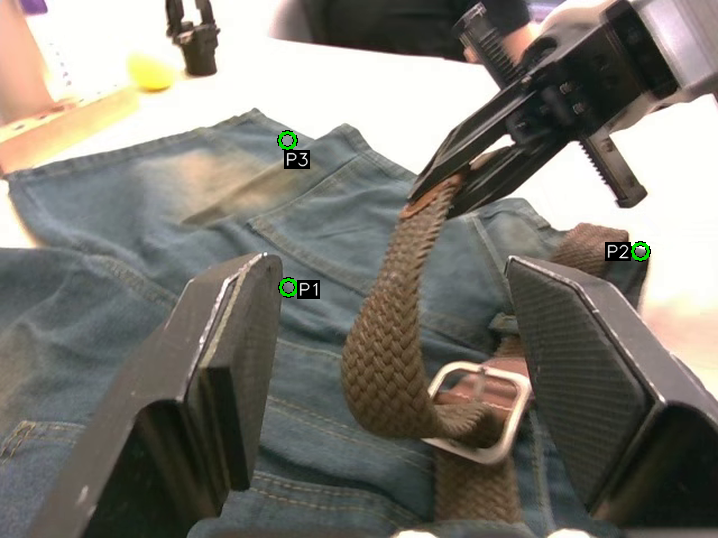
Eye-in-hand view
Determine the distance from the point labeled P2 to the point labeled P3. 0.374 m.
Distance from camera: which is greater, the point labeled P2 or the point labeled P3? The point labeled P3.
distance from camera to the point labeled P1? 0.303 m.
